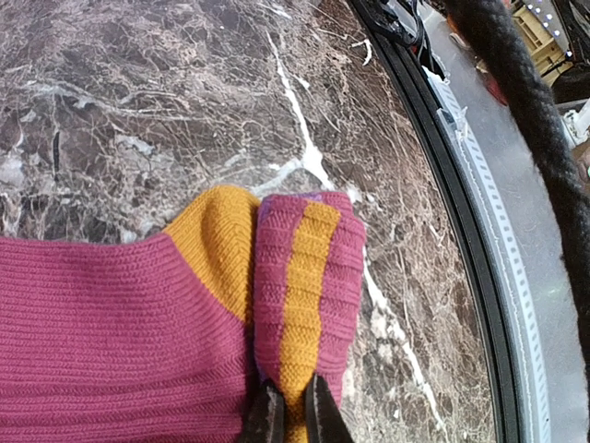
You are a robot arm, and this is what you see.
Give the two-axis move, ignoring depth, that centers the gripper on the sock at pixel [310, 235]. Tell me briefly.
Answer: Go 0.2 inches right and 1.7 inches up.
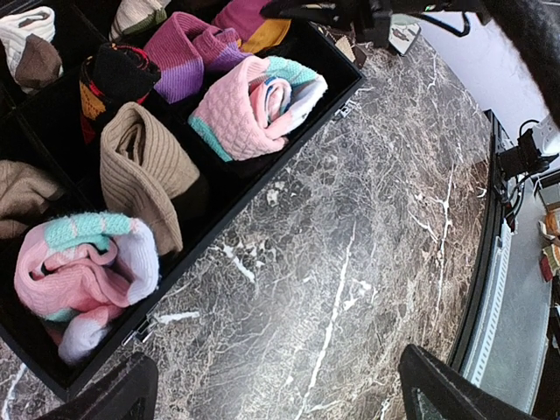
Give the two-axis move, ignoring depth, that centers the gripper on the sock at pixel [121, 76]. Tell me briefly.
Answer: Go 3.5 inches left and 3.9 inches up.
